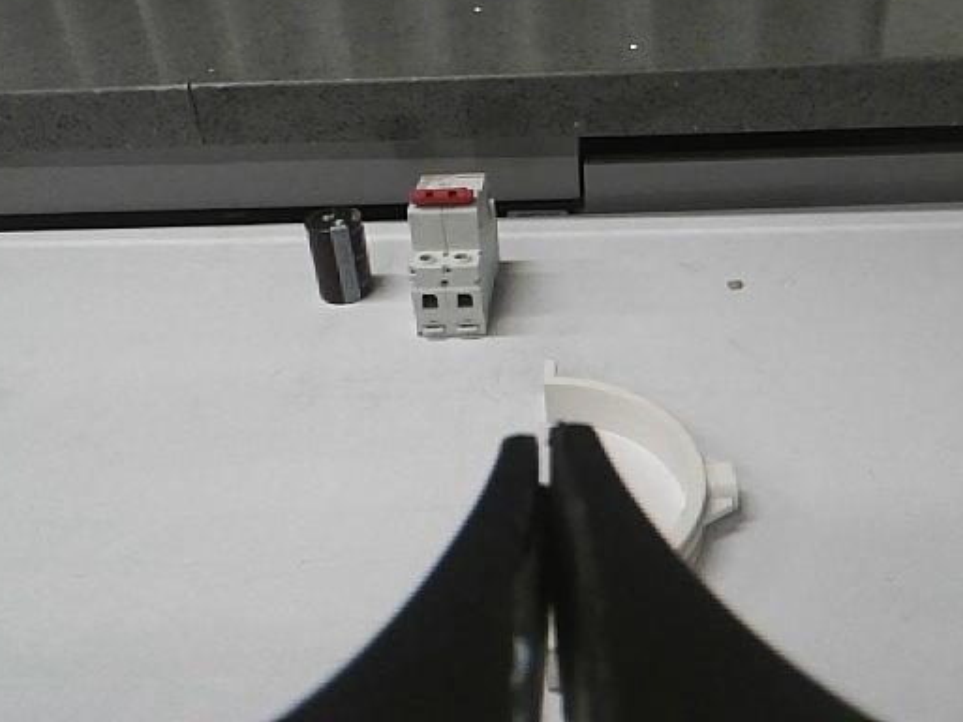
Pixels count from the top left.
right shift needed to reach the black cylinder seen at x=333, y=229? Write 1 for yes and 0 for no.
0
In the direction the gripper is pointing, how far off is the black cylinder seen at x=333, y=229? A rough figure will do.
36 cm ahead.
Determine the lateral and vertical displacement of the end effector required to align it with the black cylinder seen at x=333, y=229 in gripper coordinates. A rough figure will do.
You'd move 11 cm left and 9 cm down.
